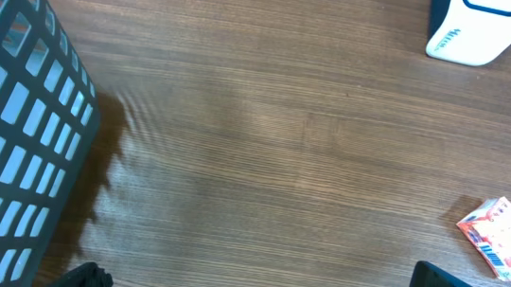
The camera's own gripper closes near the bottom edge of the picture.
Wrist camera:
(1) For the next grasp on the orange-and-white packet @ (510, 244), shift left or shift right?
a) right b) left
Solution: a
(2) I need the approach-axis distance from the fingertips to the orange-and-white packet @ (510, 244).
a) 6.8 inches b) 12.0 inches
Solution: a
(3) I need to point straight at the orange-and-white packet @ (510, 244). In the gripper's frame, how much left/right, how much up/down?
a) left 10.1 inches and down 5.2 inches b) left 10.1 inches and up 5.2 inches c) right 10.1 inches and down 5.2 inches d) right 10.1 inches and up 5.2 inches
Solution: c
